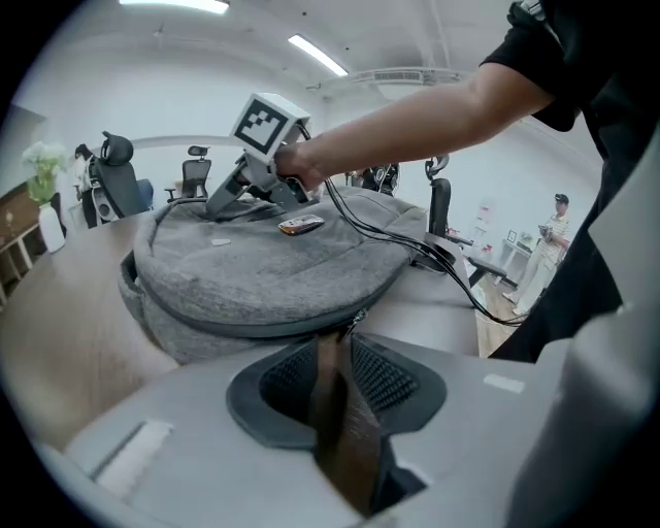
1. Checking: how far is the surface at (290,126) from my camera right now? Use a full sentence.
Measured from the camera, the surface at (290,126) is 14.5 centimeters away.
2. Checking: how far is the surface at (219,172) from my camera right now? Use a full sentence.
Measured from the camera, the surface at (219,172) is 235.9 centimeters away.
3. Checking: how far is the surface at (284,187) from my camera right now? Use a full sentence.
Measured from the camera, the surface at (284,187) is 20.9 centimeters away.
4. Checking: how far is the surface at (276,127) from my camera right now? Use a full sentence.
Measured from the camera, the surface at (276,127) is 14.4 centimeters away.
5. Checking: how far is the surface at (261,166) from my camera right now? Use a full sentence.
Measured from the camera, the surface at (261,166) is 17.4 centimeters away.
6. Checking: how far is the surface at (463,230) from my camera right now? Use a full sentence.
Measured from the camera, the surface at (463,230) is 238.0 centimeters away.
